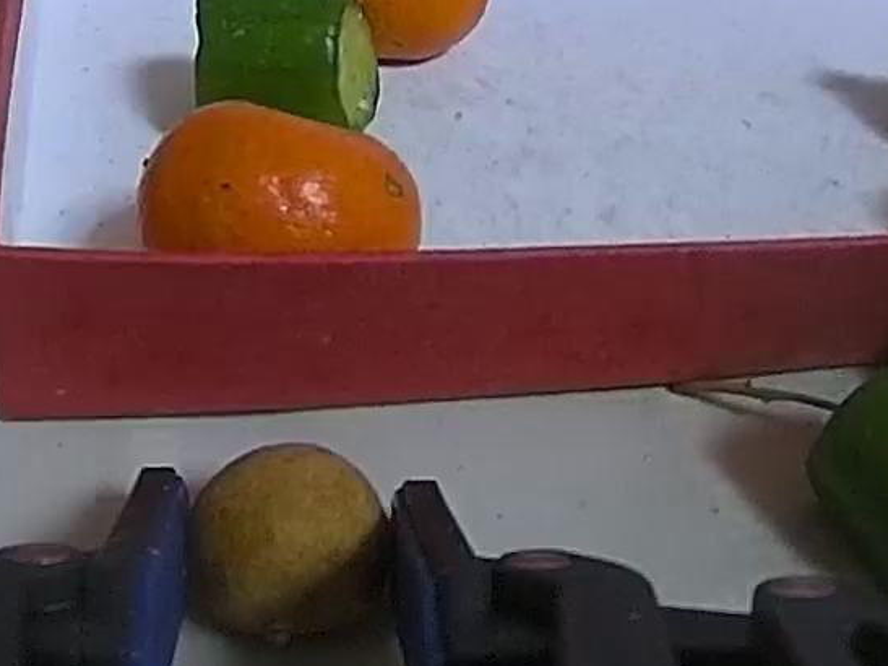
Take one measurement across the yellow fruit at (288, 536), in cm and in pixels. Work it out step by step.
Real size ≈ 2.5 cm
Opposite edges: (288, 444), (288, 642)
Apparent size = 642 - 444 = 198 px
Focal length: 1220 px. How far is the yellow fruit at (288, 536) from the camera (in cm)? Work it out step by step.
Distance = focal length · real size / apparent size = 1220 · 2.5 / 198 = 15.4 cm
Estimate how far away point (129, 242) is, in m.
0.226
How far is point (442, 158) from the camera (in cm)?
25.5
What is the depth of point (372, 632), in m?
0.152
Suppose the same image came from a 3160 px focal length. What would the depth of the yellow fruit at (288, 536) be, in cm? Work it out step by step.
Distance = focal length · real size / apparent size = 3160 · 2.5 / 198 = 39.9 cm
